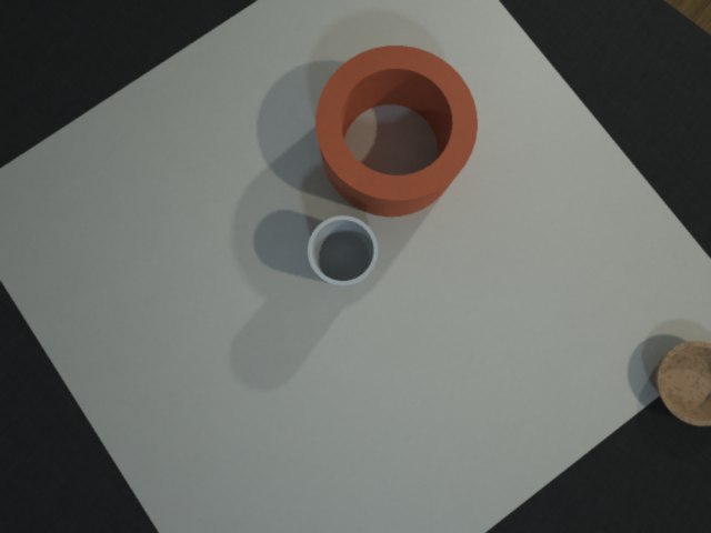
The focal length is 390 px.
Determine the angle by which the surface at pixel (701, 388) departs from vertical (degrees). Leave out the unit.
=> 90
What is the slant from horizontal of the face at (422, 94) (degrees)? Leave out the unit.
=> 90
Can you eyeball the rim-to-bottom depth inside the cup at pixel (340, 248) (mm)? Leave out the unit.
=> 42
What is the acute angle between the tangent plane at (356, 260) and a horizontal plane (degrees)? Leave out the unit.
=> 0
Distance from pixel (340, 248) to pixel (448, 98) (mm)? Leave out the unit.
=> 131
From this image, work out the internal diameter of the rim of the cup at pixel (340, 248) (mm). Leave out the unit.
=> 41
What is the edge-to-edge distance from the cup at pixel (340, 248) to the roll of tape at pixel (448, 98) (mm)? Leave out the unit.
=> 16
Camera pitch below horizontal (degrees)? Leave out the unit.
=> 84
